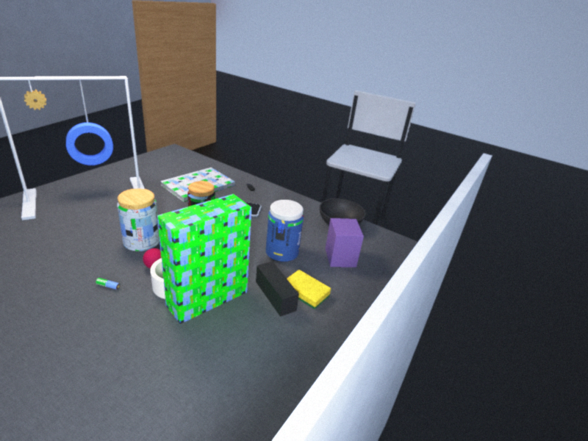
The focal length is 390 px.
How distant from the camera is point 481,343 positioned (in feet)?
6.42

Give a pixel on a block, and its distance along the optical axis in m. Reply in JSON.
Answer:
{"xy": [277, 288], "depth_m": 0.830}

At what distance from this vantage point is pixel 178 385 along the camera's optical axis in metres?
0.67

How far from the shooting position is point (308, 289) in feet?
2.87

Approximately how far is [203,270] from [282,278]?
183 mm

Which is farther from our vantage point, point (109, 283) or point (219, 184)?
point (219, 184)

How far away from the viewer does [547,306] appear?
2.25m

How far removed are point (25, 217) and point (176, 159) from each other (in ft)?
1.79

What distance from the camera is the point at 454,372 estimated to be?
1.79 m

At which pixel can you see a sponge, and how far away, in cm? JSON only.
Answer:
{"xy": [309, 289], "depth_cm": 87.6}

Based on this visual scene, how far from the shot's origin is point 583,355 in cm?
196.2

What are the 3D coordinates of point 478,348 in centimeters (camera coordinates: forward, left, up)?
(192.7, -91.1, -63.5)

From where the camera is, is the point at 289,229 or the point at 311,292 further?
the point at 289,229

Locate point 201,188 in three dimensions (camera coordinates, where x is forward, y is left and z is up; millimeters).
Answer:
(999, 239, 82)

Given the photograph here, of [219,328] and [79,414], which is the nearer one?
[79,414]

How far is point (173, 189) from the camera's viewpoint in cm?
121.7

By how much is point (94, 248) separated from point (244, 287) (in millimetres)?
399

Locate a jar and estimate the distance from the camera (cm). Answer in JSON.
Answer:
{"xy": [138, 219], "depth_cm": 91.2}

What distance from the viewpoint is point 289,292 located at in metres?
0.82

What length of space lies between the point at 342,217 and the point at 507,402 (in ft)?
3.97
